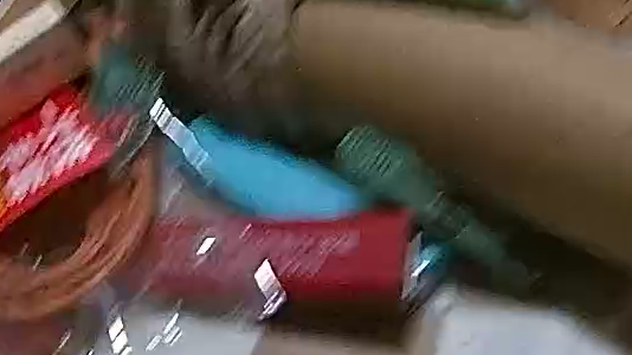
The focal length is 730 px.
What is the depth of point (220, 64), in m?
0.180
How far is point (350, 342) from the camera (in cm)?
15.4
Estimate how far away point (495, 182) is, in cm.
14.5
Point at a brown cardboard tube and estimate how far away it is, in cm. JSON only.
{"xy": [611, 152], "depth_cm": 12.5}
